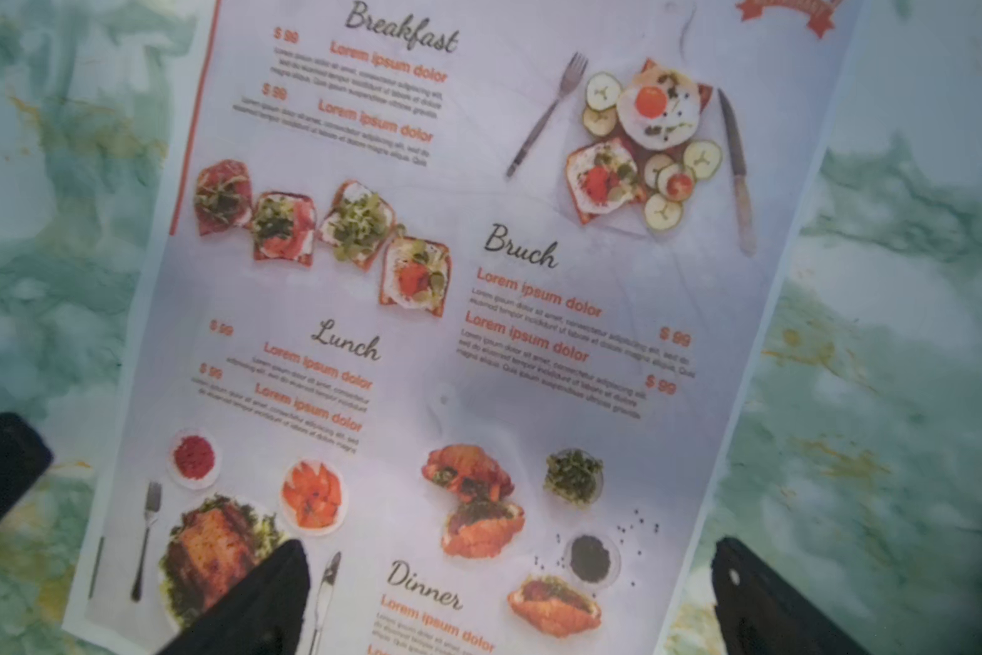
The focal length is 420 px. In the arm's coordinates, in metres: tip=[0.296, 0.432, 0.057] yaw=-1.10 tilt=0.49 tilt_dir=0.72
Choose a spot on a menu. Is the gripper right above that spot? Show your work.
Menu: at (457, 309)
Going straight down, the gripper lands at: (518, 490)
Offset right in the image ≈ -0.021 m
Offset up in the image ≈ 0.056 m
Image right, in the arm's axes = (cos(yaw), sin(yaw)) = (cos(-1.10), sin(-1.10)) = (0.454, -0.891)
Image up, in the arm's axes = (-sin(yaw), cos(yaw)) = (0.891, 0.454)
Move = offset right × image right + offset up × image up = -0.021 × (0.454, -0.891) + 0.056 × (0.891, 0.454) = (0.040, 0.044) m
New position = tip + move = (0.296, 0.432) + (0.040, 0.044) = (0.336, 0.476) m
Length of the move = √(0.040² + 0.044²) = 0.059 m
Lined up (within 0.02 m)? 0.059 ≥ 0.02, so no
